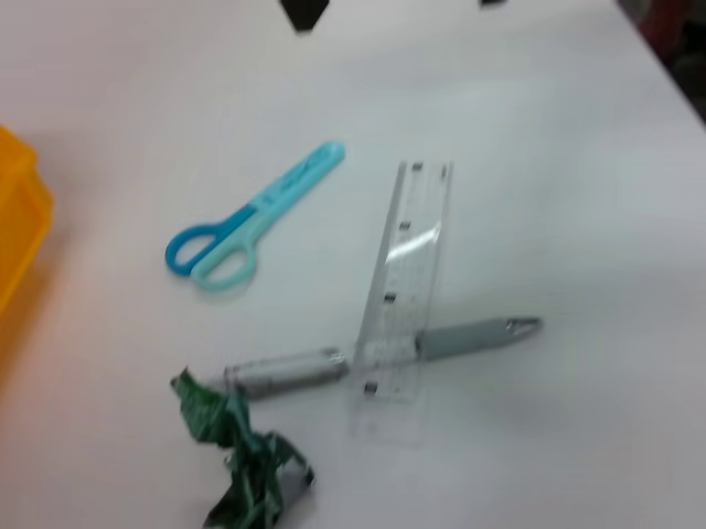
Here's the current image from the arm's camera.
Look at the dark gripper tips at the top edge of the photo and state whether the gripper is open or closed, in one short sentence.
The gripper is open.
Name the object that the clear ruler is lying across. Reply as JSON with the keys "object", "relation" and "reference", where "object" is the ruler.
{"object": "clear ruler", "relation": "on top of", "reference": "grey pen"}
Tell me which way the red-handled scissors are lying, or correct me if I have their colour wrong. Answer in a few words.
The scissors' handles are blue, not red.
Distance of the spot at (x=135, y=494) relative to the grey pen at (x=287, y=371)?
approximately 7.7 cm
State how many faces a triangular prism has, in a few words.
Five faces.
